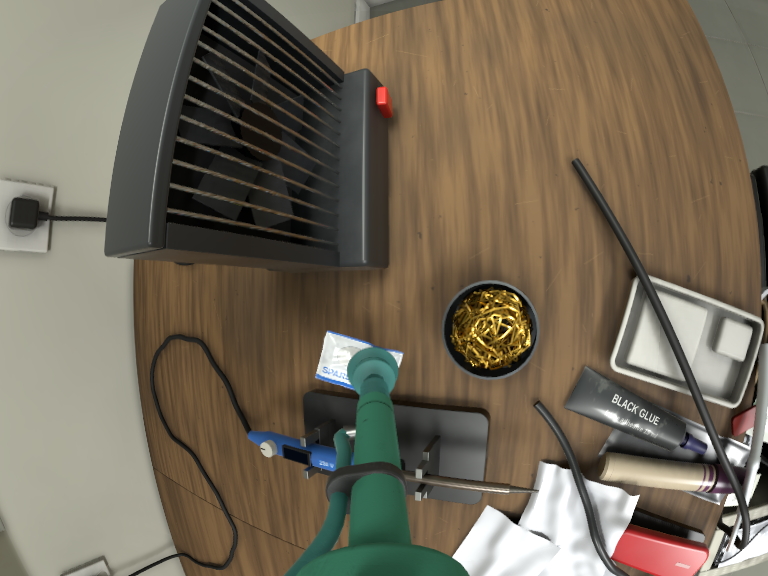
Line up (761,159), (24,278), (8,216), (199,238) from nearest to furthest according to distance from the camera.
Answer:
(199,238), (8,216), (24,278), (761,159)

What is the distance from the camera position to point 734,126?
0.484ft

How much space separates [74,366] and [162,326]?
14.9 cm

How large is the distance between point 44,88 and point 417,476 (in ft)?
1.98

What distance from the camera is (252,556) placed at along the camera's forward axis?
13.07 inches

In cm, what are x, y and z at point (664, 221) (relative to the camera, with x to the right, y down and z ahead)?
(18.6, -4.4, 17.9)

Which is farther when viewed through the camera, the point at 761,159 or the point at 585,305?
the point at 761,159

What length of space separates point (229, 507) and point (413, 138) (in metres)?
0.44

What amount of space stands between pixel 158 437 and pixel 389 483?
0.47 metres

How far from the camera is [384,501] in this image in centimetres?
9.0

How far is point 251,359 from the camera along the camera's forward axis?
0.32 m

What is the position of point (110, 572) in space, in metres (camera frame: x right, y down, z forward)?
(-0.421, 0.438, 0.296)

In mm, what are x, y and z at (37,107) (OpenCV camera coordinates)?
(-447, -233, 253)

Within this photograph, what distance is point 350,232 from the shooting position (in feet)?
0.75

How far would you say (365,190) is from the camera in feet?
0.74

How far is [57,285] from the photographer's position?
31.5 cm

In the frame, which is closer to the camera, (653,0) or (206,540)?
(653,0)

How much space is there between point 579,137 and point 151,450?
2.092 feet

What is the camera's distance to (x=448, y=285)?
242 millimetres

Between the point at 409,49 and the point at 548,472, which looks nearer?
the point at 548,472

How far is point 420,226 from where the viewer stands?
9.85 inches

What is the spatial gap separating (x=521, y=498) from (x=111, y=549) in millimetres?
577

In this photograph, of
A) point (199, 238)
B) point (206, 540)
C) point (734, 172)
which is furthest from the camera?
point (206, 540)
